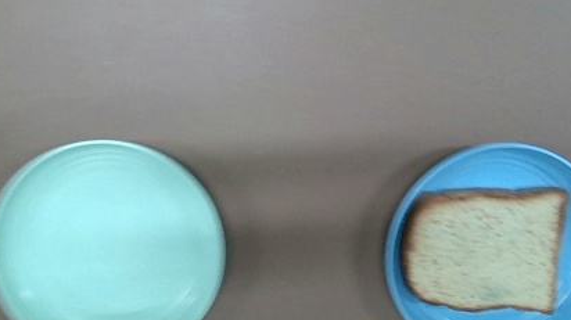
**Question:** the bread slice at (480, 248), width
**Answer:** 138 millimeters

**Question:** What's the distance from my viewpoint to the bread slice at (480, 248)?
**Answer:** 463 millimeters

